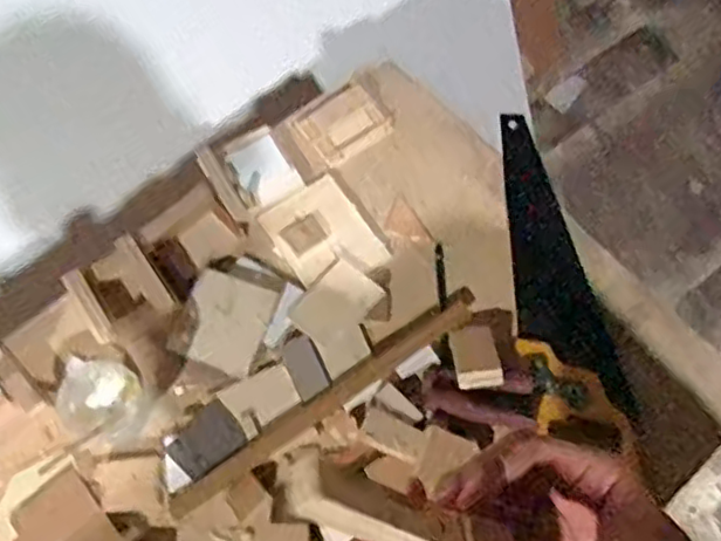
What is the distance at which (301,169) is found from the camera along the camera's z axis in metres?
0.802

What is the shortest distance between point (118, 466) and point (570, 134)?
1.414 meters

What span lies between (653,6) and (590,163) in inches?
16.89

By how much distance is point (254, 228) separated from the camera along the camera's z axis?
75.2 cm

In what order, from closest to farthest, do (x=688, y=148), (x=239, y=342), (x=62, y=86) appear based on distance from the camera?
(x=239, y=342) < (x=62, y=86) < (x=688, y=148)

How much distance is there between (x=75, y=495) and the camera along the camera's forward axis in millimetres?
643

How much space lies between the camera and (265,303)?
711 mm

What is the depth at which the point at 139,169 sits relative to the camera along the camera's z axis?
119.5 centimetres

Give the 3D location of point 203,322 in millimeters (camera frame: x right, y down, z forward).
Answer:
(-150, 50, 710)

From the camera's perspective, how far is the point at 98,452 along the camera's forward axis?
67.7 centimetres

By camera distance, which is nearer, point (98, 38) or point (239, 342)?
point (239, 342)

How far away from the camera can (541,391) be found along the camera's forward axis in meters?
0.671

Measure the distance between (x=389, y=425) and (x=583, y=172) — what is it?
4.039 feet

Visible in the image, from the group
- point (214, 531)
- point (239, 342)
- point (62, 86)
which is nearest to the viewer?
point (214, 531)

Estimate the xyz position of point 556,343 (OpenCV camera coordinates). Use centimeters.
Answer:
(18.5, 6.9, 70.4)

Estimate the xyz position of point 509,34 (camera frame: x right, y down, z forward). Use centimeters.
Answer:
(27.6, -43.6, 138.0)

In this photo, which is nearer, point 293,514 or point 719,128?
point 293,514

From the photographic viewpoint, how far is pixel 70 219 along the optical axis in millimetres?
1161

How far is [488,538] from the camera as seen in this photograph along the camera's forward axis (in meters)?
0.288

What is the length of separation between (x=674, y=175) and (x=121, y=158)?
3.830 feet

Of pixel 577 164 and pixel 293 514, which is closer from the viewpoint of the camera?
pixel 293 514

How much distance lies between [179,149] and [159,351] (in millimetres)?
580

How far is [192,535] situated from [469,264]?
360 millimetres
